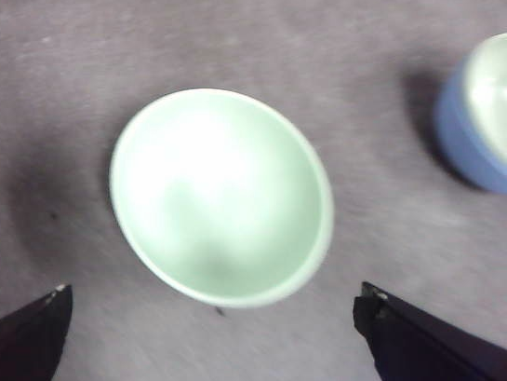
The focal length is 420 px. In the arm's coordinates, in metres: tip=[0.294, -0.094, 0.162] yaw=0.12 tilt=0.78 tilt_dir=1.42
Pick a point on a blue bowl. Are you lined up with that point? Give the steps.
Blue bowl: pixel (462, 139)
Going straight down, the gripper lands at: (156, 343)
Error right in the image ≈ 0.236 m
Error up in the image ≈ 0.160 m
Image right, in the arm's axes = (cos(yaw), sin(yaw)) = (cos(0.12), sin(0.12)) = (0.993, 0.120)
Image up, in the arm's axes = (-sin(yaw), cos(yaw)) = (-0.120, 0.993)
Move = error right × image right + error up × image up = 0.236 × (0.993, 0.120) + 0.160 × (-0.120, 0.993) = (0.215, 0.187) m
Goal = tip + move = (0.294, -0.094) + (0.215, 0.187) = (0.509, 0.093) m
Length of the move = √(0.215² + 0.187²) = 0.285 m
Lined up (within 0.02 m)? 0.285 ≥ 0.02, so no
